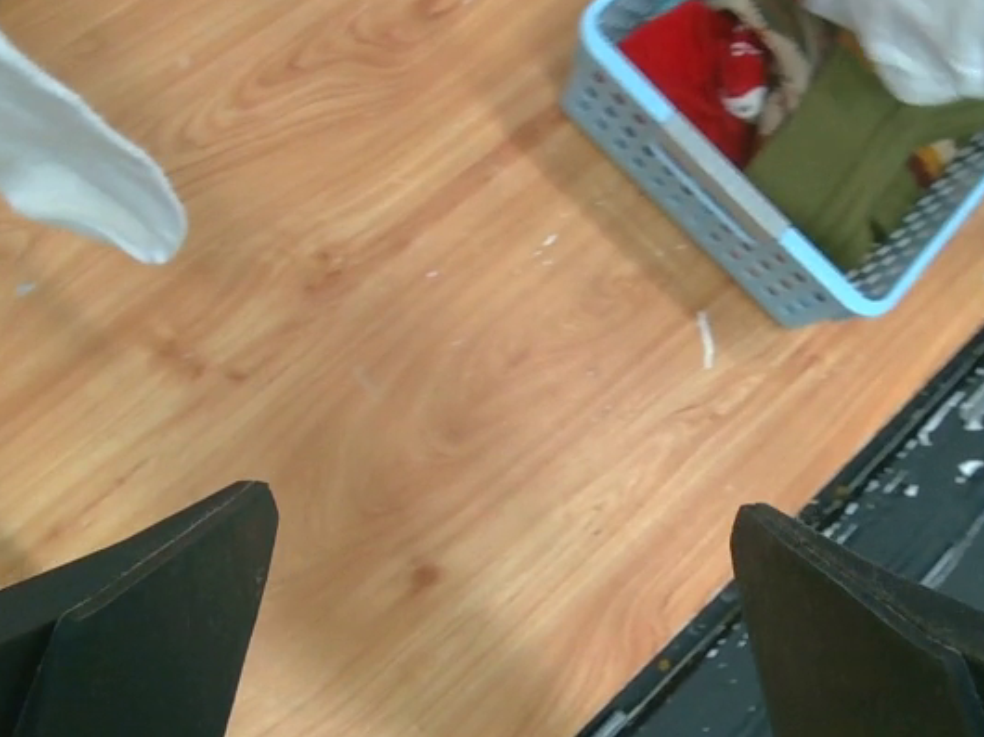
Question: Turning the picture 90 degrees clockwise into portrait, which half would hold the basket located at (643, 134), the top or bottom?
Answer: Bottom

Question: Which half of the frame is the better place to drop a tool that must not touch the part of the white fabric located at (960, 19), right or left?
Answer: Left

